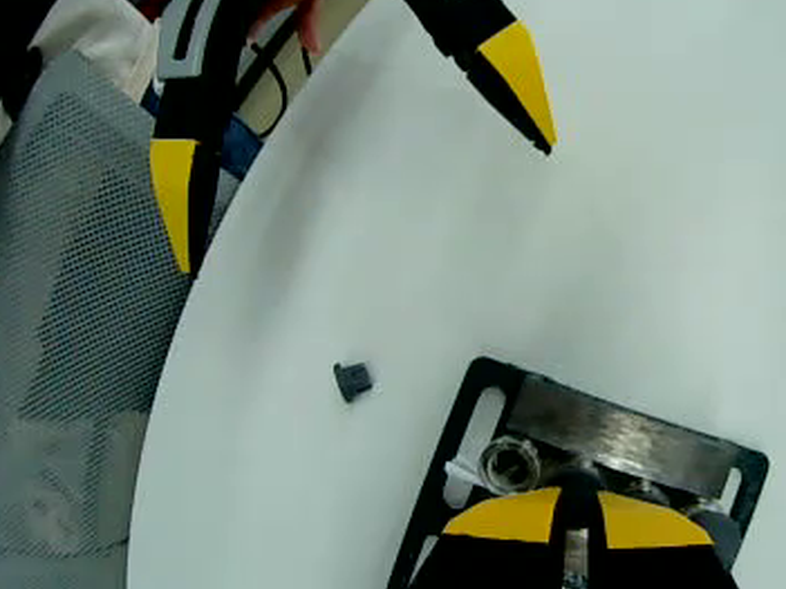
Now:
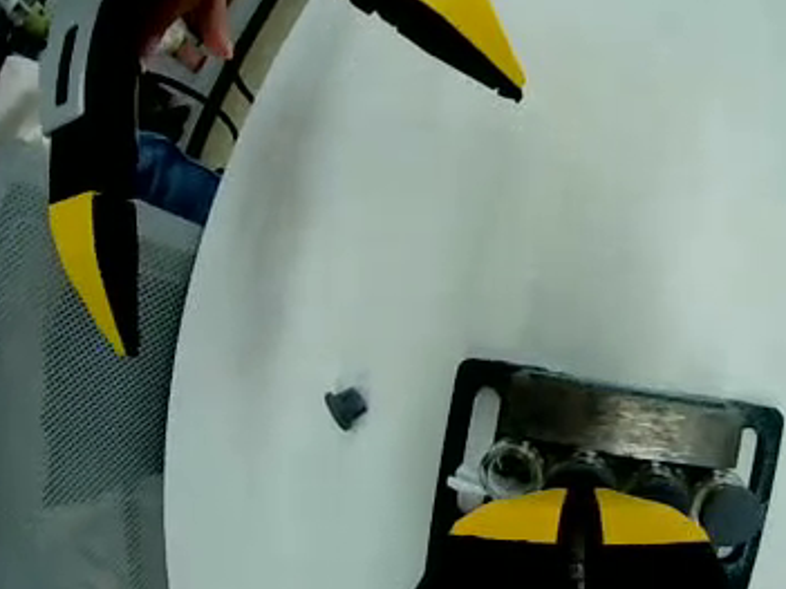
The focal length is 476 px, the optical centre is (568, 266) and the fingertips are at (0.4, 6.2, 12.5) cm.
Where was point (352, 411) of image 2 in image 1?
[358, 385]
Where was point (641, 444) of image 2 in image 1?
[636, 462]
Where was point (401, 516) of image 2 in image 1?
[389, 492]
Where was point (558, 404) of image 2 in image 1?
[565, 410]
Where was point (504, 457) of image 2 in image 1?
[503, 452]
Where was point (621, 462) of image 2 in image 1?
[615, 475]
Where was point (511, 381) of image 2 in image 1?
[523, 383]
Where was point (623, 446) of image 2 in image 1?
[620, 461]
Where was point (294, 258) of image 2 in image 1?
[319, 232]
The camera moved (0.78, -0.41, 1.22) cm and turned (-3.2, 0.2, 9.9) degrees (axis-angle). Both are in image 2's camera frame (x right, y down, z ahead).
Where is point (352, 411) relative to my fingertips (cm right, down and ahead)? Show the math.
Match in image 1: (358, 385)
Lens distortion: too large to triangulate
Depth by eye ≈ 18.5 cm
Right of the camera ≈ -9.4 cm
Down from the camera ≈ 6.3 cm
Offset = (right, down, depth) − fingertips = (-9.4, 6.3, 18.5) − (0.4, 6.2, 12.5) = (-9.8, 0.1, 6.0) cm
Between the fingers? no
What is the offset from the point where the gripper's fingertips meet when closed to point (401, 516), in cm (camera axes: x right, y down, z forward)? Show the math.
Match in image 1: (389, 492)
Lens distortion: too large to triangulate
Depth by eye ≈ 18.2 cm
Right of the camera ≈ -7.4 cm
Down from the camera ≈ 11.1 cm
Offset = (right, down, depth) − fingertips = (-7.4, 11.1, 18.2) − (0.4, 6.2, 12.5) = (-7.8, 4.9, 5.7) cm
Between the fingers? no
